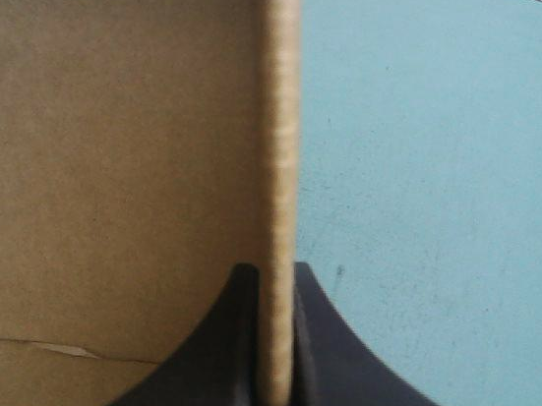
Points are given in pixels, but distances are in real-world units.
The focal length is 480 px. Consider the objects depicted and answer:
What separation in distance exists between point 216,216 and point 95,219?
0.05 meters

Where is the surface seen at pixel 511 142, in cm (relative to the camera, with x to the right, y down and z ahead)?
(23.9, -6.1, 48.5)

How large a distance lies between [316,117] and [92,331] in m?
0.33

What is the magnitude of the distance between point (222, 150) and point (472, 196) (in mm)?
358

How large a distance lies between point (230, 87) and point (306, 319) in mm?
98

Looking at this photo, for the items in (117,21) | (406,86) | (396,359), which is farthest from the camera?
(406,86)

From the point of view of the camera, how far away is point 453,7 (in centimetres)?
52.5

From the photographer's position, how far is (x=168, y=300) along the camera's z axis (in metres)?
0.19

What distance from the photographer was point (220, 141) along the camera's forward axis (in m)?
0.17

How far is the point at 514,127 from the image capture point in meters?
0.49

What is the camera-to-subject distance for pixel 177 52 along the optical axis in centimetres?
16.4

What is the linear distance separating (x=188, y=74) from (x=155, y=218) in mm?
55

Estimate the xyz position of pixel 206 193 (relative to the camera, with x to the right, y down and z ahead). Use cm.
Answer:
(-2.4, -0.4, 17.9)

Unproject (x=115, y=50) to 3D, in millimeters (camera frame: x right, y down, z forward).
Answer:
(-53, -52, 164)

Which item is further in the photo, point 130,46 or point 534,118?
point 534,118

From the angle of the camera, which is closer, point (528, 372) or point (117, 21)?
point (117, 21)

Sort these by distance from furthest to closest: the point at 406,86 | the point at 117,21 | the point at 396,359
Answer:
the point at 406,86, the point at 396,359, the point at 117,21

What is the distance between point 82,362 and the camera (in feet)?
0.67

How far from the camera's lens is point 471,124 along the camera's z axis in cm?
48.6

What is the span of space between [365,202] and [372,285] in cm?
7.6

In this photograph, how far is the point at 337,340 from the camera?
86mm

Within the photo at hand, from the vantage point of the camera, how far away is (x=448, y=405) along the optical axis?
41.2 centimetres
